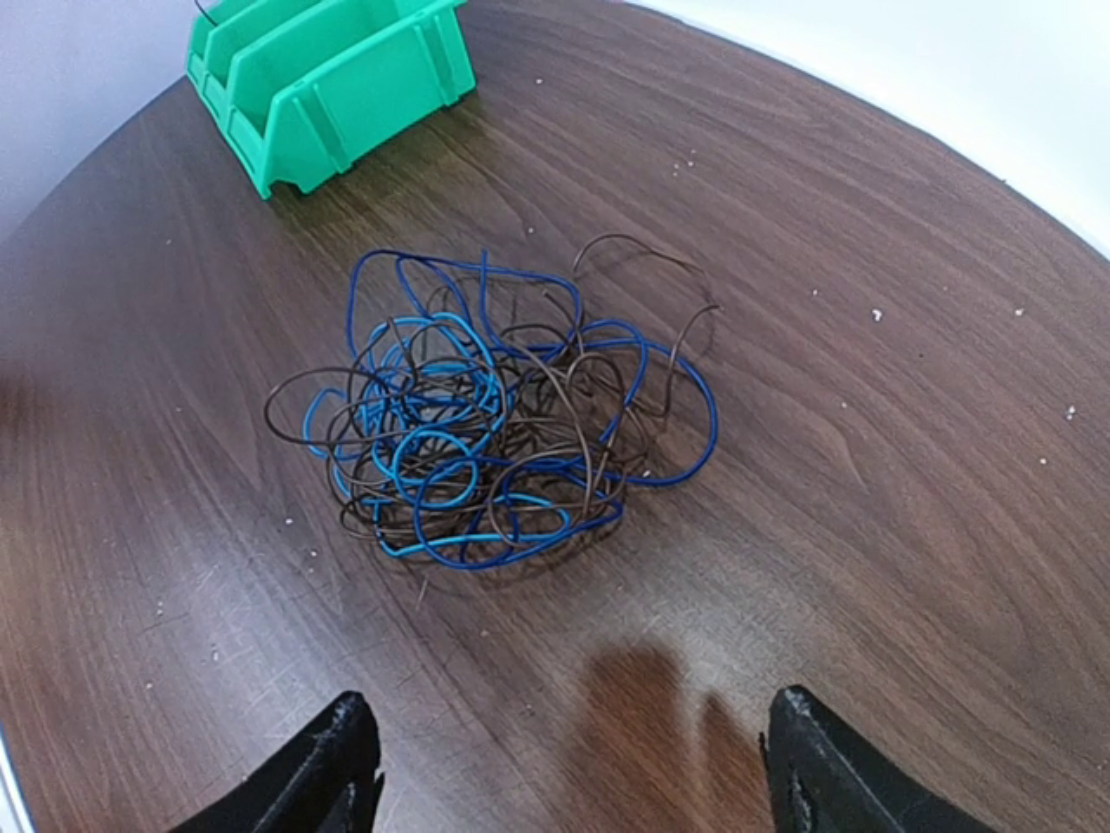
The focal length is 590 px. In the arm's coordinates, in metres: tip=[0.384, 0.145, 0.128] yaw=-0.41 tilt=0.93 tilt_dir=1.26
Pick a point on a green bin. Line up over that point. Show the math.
Green bin: at (306, 82)
Where the gripper would land: (616, 719)
Error right in the image ≈ -0.157 m
Error up in the image ≈ 0.318 m
Image right, in the arm's axes = (cos(yaw), sin(yaw)) = (cos(-0.41), sin(-0.41)) = (0.917, -0.399)
Image up, in the arm's axes = (-sin(yaw), cos(yaw)) = (0.399, 0.917)
Move = error right × image right + error up × image up = -0.157 × (0.917, -0.399) + 0.318 × (0.399, 0.917) = (-0.017, 0.354) m
New position = tip + move = (0.384, 0.145) + (-0.017, 0.354) = (0.367, 0.499) m
Length of the move = √((-0.017)² + 0.354²) = 0.354 m
Lined up before moving (within 0.02 m)? 0.354 ≥ 0.02, so no
